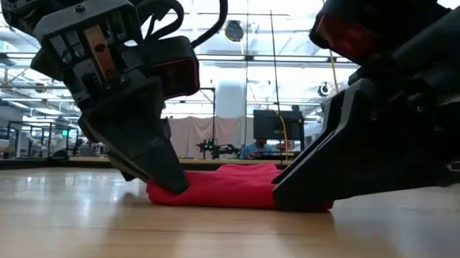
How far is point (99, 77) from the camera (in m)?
0.191
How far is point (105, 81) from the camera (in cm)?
18.3
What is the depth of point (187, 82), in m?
0.251
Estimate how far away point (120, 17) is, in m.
0.170
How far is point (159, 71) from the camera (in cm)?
23.2
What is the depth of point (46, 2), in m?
0.258
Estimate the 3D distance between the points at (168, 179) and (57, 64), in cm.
9.4
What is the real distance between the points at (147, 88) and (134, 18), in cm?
4.9
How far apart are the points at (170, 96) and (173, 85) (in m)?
0.013
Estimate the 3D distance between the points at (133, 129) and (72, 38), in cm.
6.8
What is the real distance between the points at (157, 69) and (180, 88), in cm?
3.5
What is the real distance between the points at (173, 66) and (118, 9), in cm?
8.7
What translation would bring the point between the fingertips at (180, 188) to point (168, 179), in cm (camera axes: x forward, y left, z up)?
-0.7, 0.7, 0.7
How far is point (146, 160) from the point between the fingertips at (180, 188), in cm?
3.0
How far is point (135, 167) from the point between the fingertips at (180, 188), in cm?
4.2
